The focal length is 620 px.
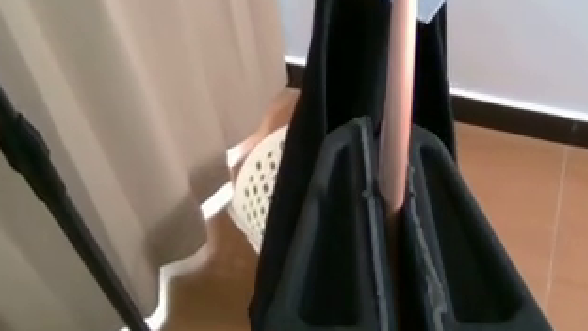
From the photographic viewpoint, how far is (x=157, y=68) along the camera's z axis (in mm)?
1030

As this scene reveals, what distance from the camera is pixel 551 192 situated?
1.46 meters

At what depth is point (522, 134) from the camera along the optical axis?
1.60m

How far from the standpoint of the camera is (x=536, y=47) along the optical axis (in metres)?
1.42

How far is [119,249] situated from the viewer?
1.08 meters

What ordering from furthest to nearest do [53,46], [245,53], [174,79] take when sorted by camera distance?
[245,53], [174,79], [53,46]

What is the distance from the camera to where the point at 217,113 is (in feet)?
4.32

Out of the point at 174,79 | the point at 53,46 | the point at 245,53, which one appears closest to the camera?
the point at 53,46

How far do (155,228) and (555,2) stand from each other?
978 mm

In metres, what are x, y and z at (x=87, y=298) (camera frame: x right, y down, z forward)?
(-0.351, 0.227, 1.065)

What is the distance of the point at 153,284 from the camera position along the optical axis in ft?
3.99

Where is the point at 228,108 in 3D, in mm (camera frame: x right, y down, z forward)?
(-144, -130, 1384)

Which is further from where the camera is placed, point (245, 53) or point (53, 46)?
point (245, 53)

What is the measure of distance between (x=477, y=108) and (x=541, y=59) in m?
0.24

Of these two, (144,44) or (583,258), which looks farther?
(583,258)

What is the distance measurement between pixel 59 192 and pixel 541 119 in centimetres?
129.3

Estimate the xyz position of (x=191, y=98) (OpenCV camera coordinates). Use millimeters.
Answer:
(-189, -125, 1147)

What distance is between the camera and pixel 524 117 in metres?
1.56

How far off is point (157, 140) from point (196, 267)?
0.50m

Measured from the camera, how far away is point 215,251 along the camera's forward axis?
4.857 ft

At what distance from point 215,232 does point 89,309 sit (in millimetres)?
473

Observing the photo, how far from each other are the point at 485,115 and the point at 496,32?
266 millimetres
